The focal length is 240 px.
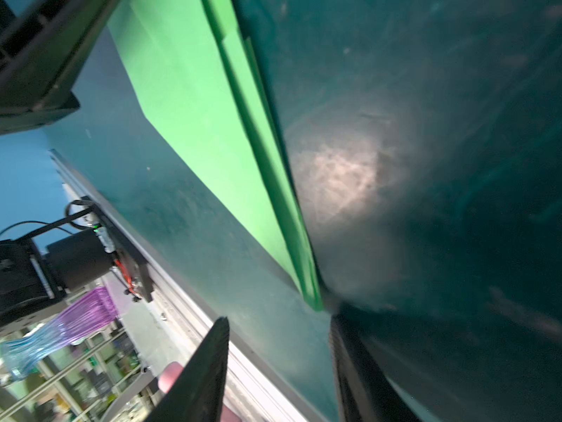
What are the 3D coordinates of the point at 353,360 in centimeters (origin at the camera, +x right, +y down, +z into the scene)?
(2.2, 4.2, 7.5)

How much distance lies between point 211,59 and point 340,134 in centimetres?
5.5

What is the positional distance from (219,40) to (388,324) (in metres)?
0.106

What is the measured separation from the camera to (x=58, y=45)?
3.06 inches

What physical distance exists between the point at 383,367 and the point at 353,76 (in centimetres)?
9.3

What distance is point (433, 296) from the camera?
2.69 inches

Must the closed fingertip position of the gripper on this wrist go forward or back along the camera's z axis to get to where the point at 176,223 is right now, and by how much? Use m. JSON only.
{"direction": "forward", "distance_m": 0.071}

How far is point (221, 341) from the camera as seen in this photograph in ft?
0.273

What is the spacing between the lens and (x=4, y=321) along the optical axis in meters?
0.225

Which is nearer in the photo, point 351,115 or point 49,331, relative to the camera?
point 351,115

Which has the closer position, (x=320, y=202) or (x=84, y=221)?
(x=320, y=202)

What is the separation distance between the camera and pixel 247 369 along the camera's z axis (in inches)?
7.16

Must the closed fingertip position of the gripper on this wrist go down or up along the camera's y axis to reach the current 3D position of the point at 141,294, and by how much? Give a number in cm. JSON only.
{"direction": "down", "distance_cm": 5.3}

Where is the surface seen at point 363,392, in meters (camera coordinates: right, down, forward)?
(0.022, 0.046, 0.067)

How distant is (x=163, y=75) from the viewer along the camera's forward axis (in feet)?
0.353

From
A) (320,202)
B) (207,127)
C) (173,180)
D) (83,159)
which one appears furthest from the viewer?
(83,159)

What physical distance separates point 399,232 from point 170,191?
13.9cm

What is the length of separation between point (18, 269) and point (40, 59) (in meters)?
0.276

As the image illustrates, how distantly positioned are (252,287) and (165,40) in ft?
0.384

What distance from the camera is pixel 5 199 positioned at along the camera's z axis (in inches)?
18.13

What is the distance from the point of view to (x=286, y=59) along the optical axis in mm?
68

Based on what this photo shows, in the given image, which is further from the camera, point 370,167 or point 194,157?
point 194,157

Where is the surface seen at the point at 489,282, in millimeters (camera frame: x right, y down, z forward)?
(49, 16, 58)

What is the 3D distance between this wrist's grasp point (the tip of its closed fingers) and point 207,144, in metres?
0.080

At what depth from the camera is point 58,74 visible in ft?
0.287

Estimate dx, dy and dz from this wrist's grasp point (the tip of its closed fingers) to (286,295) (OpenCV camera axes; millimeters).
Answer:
(5, -8, 17)

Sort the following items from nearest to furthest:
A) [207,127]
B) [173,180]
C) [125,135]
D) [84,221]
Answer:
[207,127], [173,180], [125,135], [84,221]
